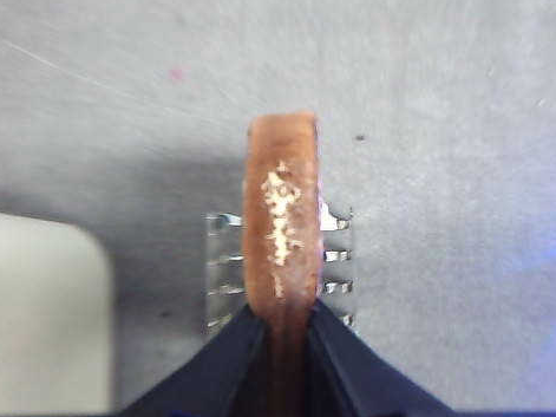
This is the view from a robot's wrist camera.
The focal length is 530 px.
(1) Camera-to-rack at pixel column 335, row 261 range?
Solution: 0.324 m
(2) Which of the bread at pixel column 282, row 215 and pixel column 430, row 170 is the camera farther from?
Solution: pixel column 430, row 170
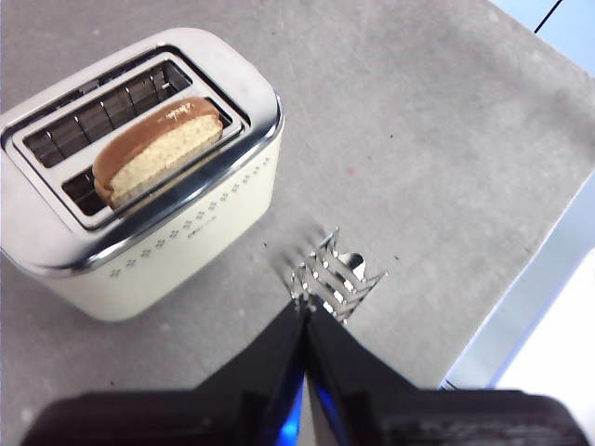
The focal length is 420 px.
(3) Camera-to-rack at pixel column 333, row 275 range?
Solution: 0.513 m
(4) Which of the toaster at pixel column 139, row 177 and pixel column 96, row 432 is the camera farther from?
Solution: the toaster at pixel column 139, row 177
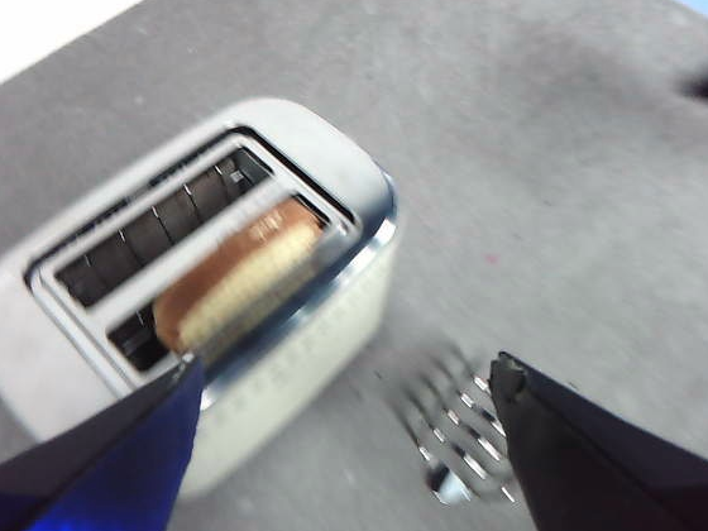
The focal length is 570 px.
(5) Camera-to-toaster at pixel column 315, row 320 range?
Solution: 0.338 m
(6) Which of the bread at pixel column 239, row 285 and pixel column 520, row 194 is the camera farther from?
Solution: pixel column 520, row 194
